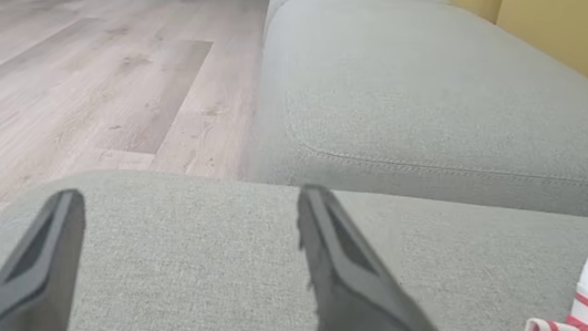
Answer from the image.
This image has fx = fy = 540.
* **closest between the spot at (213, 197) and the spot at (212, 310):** The spot at (212, 310)
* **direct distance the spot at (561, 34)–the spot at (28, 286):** 1.37m
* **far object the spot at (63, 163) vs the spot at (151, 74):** The spot at (151, 74)
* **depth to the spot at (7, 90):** 1.60m
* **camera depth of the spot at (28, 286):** 0.08m
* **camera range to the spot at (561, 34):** 1.27m
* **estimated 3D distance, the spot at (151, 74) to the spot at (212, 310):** 1.71m
